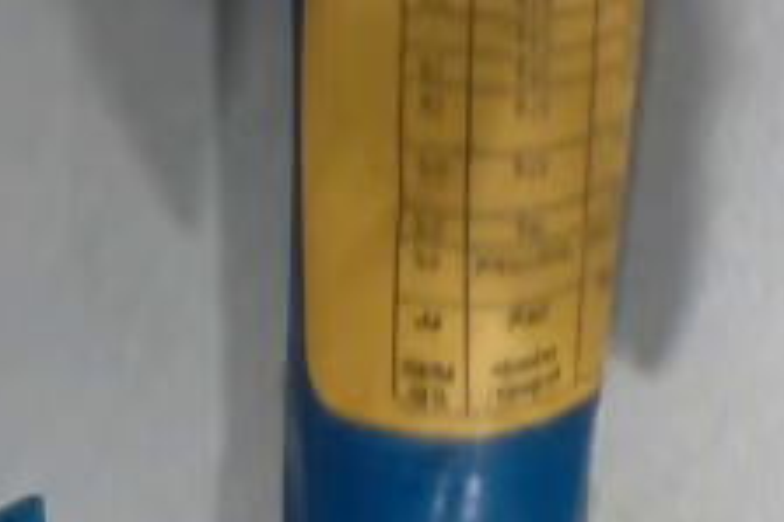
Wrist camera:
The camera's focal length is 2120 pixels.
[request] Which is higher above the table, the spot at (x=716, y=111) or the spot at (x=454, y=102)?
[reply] the spot at (x=454, y=102)
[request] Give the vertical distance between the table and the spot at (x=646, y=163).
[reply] 0.0 centimeters
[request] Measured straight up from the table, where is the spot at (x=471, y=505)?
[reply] 3.6 centimeters
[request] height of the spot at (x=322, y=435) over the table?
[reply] 2.9 centimeters
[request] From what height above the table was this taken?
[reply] 22.6 centimeters
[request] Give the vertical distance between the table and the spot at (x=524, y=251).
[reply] 3.7 centimeters
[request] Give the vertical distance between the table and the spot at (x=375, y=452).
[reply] 3.4 centimeters
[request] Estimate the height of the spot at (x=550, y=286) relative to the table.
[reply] 3.6 centimeters
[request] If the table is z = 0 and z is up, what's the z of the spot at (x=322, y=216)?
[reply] 3.1 centimeters
